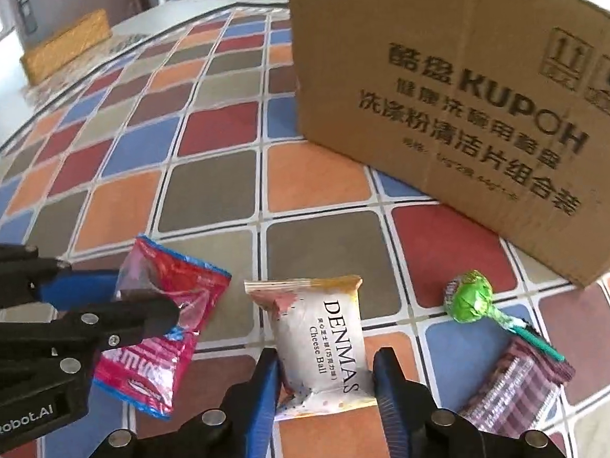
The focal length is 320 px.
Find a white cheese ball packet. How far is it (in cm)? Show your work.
Pixel: (315, 316)
Endpoints: (302, 279), (318, 414)
Span in pixels = √((318 − 302)² + (414 − 279)²) = 136 px
Real span ≈ 4.8 cm
Depth = focal length × real span ÷ span in pixels = 320 × 4.8 ÷ 136 = 11.3 cm
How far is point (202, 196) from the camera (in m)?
0.202
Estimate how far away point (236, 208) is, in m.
0.195
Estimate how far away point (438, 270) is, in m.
0.171
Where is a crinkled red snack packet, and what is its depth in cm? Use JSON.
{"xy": [143, 373], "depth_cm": 12.6}
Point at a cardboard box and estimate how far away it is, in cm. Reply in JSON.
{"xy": [455, 72], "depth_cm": 11.9}
